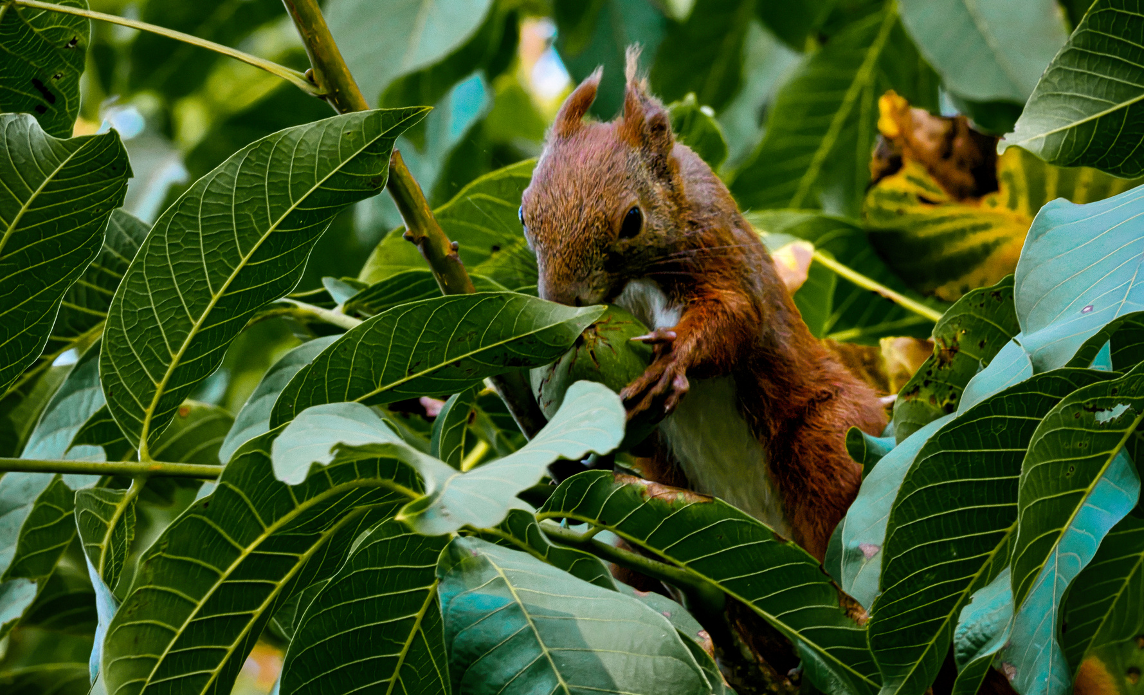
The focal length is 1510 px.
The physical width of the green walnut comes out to 3.6 cm.
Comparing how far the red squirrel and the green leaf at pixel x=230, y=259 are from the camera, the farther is the red squirrel.
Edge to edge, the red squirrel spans 7.2 cm.
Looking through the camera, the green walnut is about 41.6 cm away.
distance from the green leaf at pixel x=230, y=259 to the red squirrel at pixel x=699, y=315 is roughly 18.2 cm
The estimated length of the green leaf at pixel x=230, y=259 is 11.1 cm.
